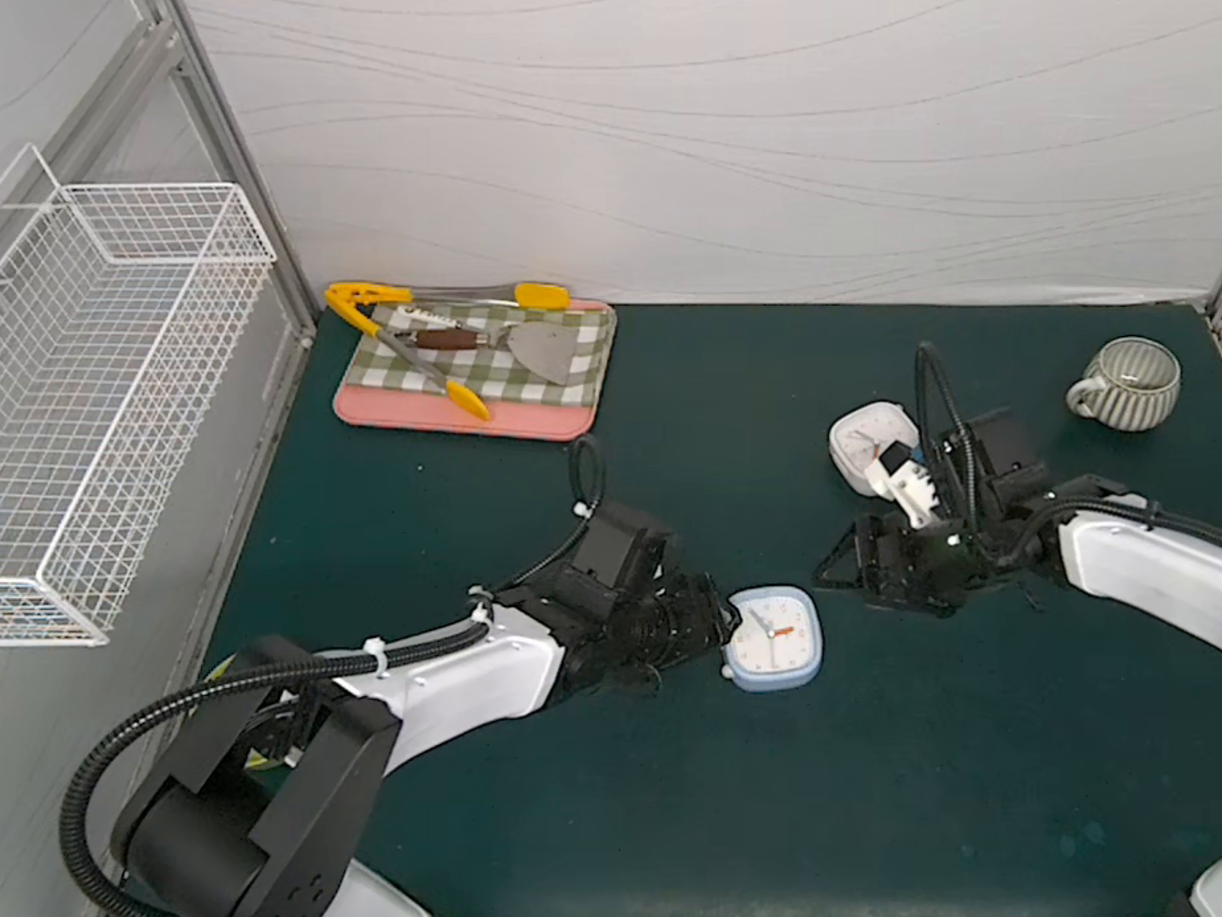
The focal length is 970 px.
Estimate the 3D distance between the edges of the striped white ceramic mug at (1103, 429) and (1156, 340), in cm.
13.0
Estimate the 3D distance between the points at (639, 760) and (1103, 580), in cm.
45.1
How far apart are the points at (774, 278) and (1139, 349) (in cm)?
45.0
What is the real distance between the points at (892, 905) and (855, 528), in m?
0.309
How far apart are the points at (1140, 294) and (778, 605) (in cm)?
69.1
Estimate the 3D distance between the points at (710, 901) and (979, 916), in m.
0.221
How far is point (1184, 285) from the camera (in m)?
1.256
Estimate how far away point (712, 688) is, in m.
0.908
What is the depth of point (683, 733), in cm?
88.5
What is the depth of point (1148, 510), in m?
0.617
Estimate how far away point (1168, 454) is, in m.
1.104
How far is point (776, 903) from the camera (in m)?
0.796
